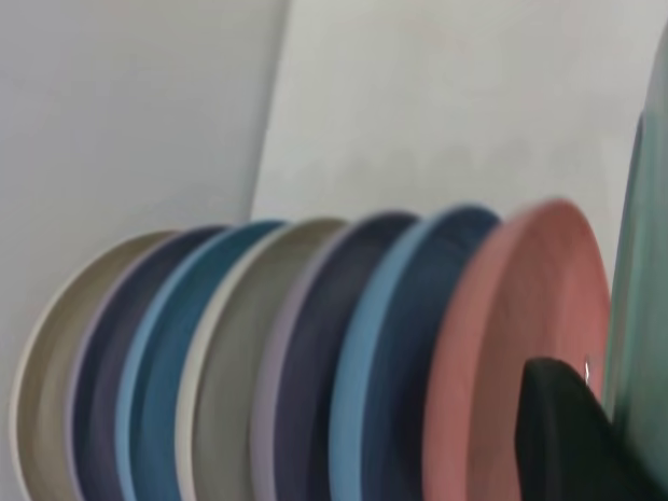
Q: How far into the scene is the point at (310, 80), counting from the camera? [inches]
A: 21.4 inches
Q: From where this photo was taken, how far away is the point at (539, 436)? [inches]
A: 4.3 inches
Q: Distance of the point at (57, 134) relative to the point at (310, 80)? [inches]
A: 8.1 inches
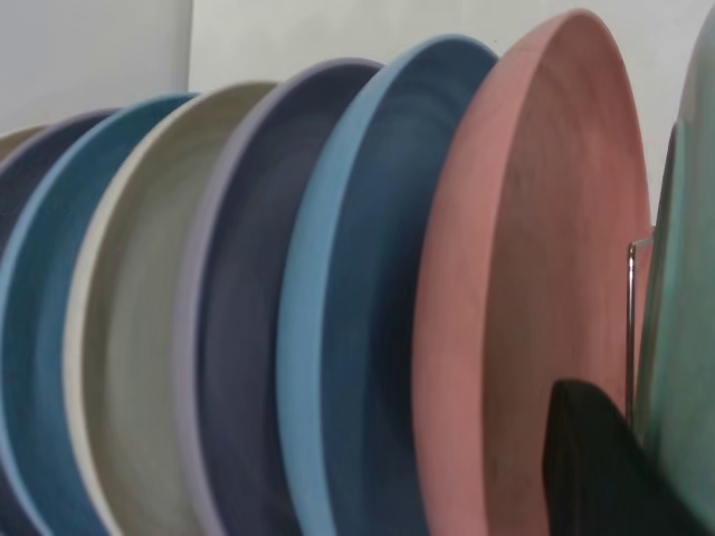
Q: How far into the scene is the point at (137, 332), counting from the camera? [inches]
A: 8.2 inches
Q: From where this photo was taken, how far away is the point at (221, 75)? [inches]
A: 17.2 inches
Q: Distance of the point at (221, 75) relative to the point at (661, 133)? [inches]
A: 10.4 inches
